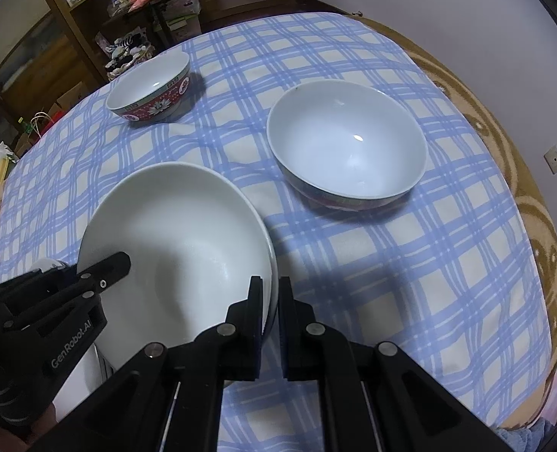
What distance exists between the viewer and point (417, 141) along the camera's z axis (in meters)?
0.139

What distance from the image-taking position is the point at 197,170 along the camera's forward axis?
0.126 meters

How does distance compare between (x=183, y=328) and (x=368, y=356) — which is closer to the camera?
(x=368, y=356)

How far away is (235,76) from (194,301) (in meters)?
0.250

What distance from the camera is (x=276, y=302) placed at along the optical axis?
107 mm

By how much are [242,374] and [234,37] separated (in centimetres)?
41.1

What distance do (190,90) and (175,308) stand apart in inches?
9.87

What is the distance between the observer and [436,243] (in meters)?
0.152

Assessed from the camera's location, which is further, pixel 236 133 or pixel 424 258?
pixel 236 133

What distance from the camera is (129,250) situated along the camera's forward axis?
0.490ft

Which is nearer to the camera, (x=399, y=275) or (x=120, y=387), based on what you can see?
(x=120, y=387)

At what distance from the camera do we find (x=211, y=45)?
0.908ft

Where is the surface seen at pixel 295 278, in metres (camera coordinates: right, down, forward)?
(0.012, 0.035, 0.154)

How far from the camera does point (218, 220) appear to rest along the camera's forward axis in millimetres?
152

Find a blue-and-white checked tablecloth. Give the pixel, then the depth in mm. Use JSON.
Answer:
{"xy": [403, 275], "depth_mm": 145}

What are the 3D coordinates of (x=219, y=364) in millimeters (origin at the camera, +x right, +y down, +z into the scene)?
(-18, 43, 62)

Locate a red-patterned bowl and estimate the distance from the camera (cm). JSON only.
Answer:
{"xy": [350, 142], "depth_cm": 19.0}

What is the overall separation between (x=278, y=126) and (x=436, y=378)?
0.219 m

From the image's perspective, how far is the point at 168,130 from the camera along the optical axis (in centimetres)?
21.0
